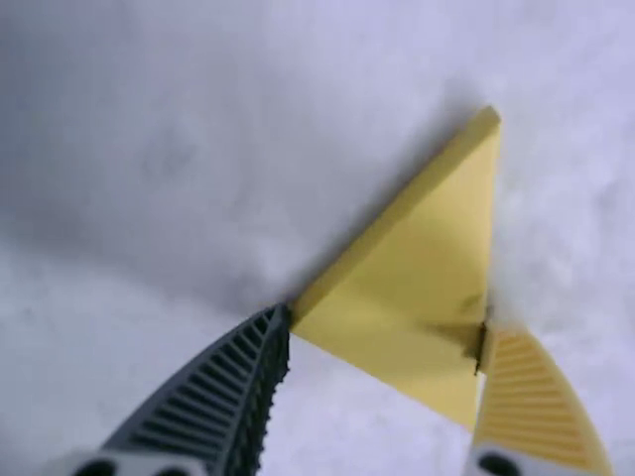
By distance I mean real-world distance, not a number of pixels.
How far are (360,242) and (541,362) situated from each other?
0.048 m

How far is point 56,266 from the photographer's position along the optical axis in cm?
11.3

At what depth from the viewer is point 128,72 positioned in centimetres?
8.5

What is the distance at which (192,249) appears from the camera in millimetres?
109

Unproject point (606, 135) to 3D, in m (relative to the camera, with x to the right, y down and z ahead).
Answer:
(0.058, -0.021, 0.090)

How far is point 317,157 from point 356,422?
0.096 metres

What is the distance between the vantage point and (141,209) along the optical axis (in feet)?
0.337

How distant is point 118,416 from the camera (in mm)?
149

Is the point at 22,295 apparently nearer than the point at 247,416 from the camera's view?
No

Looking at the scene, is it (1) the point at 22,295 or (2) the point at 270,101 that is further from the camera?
(1) the point at 22,295

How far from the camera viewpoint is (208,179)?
9.8 cm

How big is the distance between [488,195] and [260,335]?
60mm

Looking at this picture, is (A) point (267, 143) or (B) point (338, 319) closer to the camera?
(A) point (267, 143)

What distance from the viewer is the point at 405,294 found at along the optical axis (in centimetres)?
10.8

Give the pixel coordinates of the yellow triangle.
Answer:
(417, 289)

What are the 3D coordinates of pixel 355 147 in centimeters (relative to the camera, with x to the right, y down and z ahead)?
(0.8, -1.9, 9.3)

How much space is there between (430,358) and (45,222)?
0.101 meters

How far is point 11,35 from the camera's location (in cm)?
8.1
